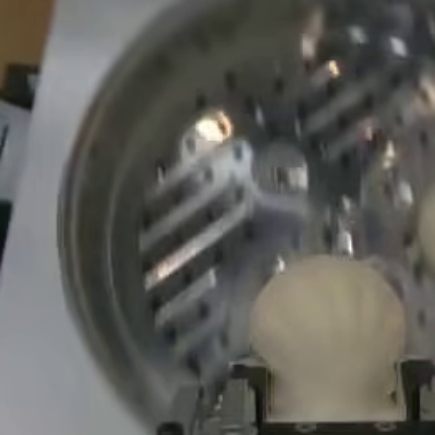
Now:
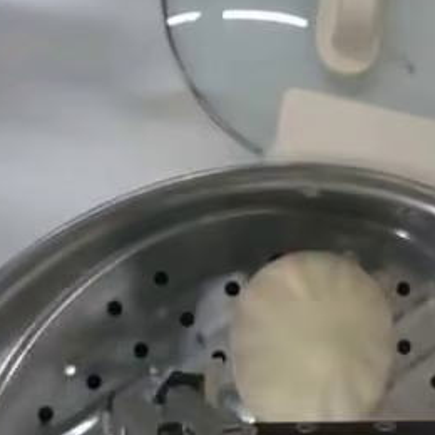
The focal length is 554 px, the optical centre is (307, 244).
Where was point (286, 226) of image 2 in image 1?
[318, 31]
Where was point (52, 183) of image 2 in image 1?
hidden
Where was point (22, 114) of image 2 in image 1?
[102, 38]
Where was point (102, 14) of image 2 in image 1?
out of view
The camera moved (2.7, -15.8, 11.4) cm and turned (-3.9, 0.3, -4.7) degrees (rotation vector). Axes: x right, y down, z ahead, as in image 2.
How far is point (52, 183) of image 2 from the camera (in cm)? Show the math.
Same point in image 1: hidden, so can't triangulate
Depth ≈ 40.2 cm
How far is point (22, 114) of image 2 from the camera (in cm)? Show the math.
Same point in image 1: (102, 38)
Lens distortion: small
With the camera's turn undone = (102, 38) rotated by (3.9, -0.3, 4.7) degrees = (112, -23)
Parallax in y = -23 − 114 = -137 px
Pixels from centre = -23 − 244 = -267 px
Depth = (focal length × move down − pixels from centre × move ahead) ÷ parallax = (554 × (-15.8) − (-267) × 11.4) ÷ (-137) = (-8753.2 − (-3043.8)) ÷ (-137) = -5709.4 ÷ (-137) = 41.7 cm
